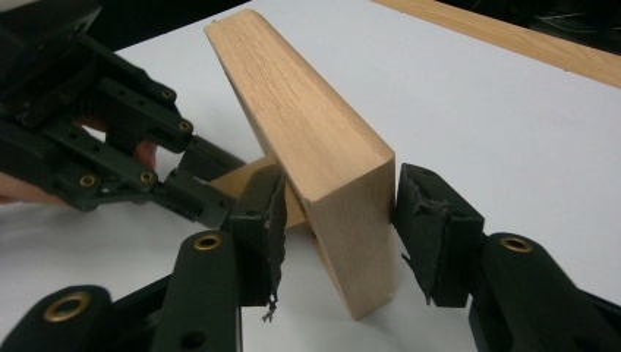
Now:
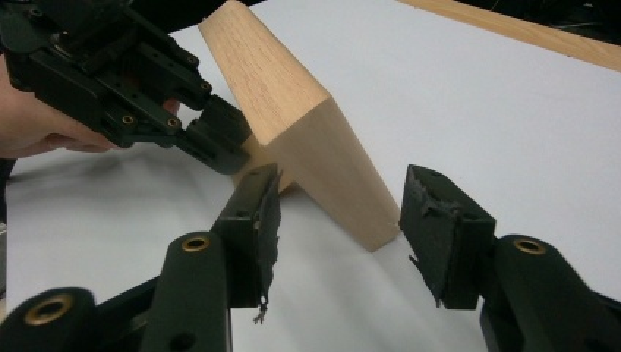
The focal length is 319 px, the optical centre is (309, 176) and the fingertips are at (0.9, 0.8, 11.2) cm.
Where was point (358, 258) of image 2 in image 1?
[347, 325]
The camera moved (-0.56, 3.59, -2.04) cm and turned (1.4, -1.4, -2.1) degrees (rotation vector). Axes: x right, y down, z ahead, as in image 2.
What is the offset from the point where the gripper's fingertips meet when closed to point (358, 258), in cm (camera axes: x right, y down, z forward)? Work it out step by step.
Same point in image 1: (347, 325)
Lens distortion: small
With the camera's turn undone = (347, 325) rotated by (-1.4, 1.4, 2.1) degrees = (350, 337)
Disparity in y = 337 - 258 = 79 px
Pixels from centre = 337 - 176 = 161 px
Depth = (focal length * move down - pixels from centre * move ahead) / disparity = (319 * 3.59 - 161 * (-2.04)) / 79 = (1145.21 - (-328.44)) / 79 = 1473.65 / 79 = 18.7 cm
Right of the camera = (x - centre x) * depth / focal length = (358 - 309) * 18.7 / 319 = 2.9 cm
Down from the camera = (y - centre y) * depth / focal length = (258 - 176) * 18.7 / 319 = 4.8 cm
From the fingertips = (right, down, depth) - fingertips = (2.9, 4.8, 18.7) - (0.9, 0.8, 11.2) = (2.0, 4.0, 7.5) cm
Between the fingers? no
